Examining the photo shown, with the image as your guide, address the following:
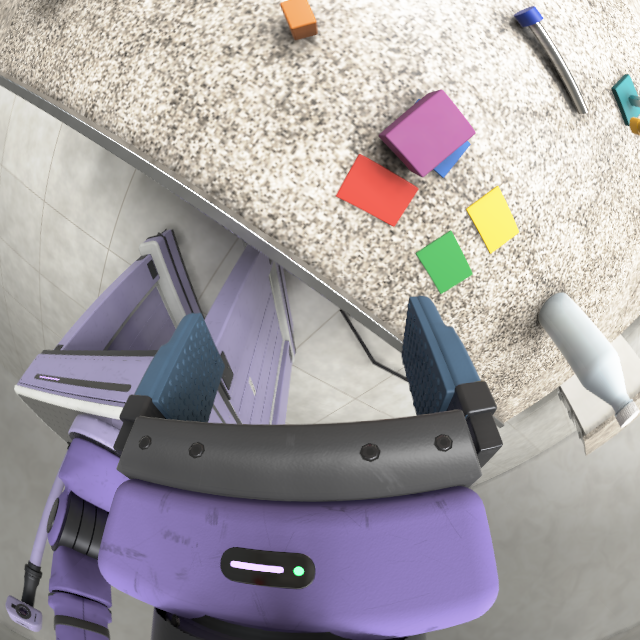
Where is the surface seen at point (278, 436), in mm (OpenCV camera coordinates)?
(-10, 29, 63)

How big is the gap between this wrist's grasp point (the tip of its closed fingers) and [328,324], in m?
1.30

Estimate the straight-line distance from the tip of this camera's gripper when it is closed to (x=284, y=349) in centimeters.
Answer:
107.4

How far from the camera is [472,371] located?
0.08 metres

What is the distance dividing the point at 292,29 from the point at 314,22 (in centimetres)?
1.8

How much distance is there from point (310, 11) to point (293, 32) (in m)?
0.03

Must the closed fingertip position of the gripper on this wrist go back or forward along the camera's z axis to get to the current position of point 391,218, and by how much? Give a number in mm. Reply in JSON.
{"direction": "forward", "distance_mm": 134}

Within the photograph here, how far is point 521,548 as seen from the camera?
2.26 meters

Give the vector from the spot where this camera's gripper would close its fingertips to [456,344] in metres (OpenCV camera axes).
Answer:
(0.055, 0.001, -0.042)

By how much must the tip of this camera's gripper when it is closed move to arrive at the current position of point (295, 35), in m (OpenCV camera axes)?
(-0.014, -0.248, 0.012)

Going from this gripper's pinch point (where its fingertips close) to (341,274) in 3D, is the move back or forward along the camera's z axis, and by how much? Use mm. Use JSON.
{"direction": "forward", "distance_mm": 181}

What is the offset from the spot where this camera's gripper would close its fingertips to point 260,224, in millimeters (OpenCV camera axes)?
(-56, -109, 144)

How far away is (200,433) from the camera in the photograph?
0.06 metres

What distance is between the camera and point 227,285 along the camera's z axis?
2.170 feet

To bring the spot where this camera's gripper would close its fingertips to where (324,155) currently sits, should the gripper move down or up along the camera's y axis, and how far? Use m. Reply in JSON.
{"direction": "up", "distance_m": 0.164}

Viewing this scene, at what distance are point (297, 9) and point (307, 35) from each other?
33 mm

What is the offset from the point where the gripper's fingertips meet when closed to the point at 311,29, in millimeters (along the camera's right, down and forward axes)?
(0, -248, 6)

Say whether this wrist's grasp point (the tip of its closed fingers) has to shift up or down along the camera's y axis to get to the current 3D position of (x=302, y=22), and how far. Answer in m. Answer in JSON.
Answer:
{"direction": "up", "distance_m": 0.241}

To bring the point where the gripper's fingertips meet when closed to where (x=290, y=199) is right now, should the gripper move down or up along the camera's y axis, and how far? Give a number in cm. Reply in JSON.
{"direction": "up", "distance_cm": 12.9}

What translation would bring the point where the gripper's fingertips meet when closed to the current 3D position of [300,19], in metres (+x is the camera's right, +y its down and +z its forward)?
(-0.008, -0.244, -0.008)
